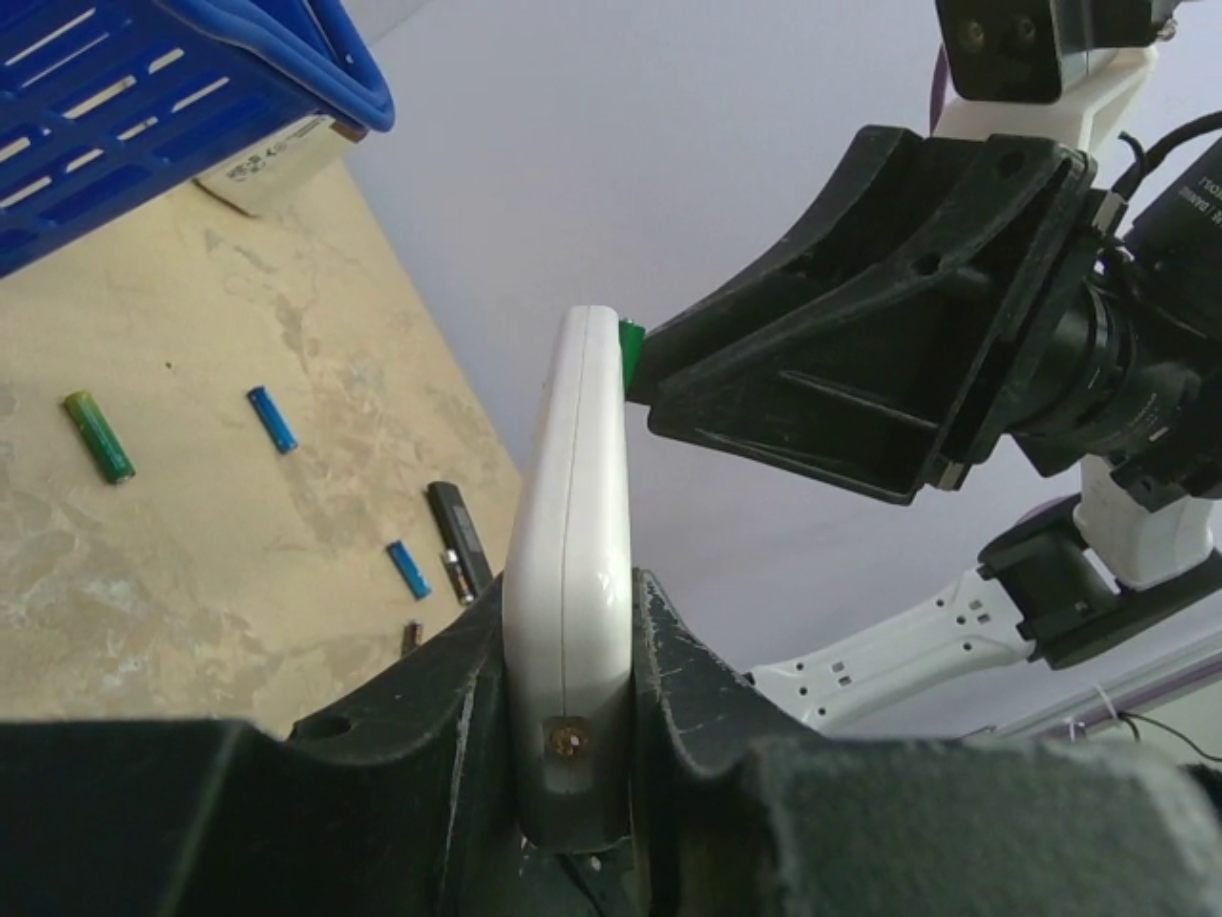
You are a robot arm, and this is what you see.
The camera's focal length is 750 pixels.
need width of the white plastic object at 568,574 1.6 centimeters.
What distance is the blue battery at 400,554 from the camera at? 50.5 centimeters.
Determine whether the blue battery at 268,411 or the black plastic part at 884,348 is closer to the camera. The black plastic part.
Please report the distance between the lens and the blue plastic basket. 19.5 centimeters.
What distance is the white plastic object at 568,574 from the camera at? 9.2 centimeters.
